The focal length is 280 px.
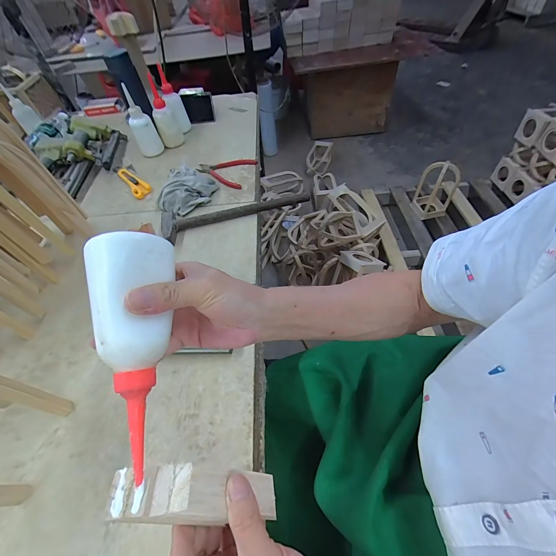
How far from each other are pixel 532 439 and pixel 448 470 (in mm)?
88

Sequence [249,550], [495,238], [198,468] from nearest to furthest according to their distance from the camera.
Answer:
[249,550] < [198,468] < [495,238]

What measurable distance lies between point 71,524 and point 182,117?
36.27 inches

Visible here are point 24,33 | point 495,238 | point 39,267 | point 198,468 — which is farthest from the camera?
point 24,33

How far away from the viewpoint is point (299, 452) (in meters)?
0.494

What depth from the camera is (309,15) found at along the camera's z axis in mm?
1734

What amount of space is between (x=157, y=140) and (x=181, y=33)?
1487 mm

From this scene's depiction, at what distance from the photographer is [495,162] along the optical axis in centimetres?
168.2

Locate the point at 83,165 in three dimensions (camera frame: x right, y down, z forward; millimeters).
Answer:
(-512, -296, 741)

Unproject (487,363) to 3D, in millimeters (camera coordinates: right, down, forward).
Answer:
(180, 73, 241)

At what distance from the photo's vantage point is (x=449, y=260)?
11.39 inches

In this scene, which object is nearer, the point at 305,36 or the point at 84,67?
the point at 84,67

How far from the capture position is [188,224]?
585 mm

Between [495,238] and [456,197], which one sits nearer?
[495,238]

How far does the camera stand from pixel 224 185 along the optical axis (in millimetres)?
671

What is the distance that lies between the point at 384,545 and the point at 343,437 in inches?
4.73

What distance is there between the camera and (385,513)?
309 millimetres

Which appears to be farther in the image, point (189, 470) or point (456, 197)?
point (456, 197)

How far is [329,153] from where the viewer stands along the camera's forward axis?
1865 mm

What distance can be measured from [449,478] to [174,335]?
280mm

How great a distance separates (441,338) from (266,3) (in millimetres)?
2351

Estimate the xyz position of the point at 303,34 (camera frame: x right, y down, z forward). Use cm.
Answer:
(15.7, -149.7, 172.6)

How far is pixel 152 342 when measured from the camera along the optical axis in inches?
8.23
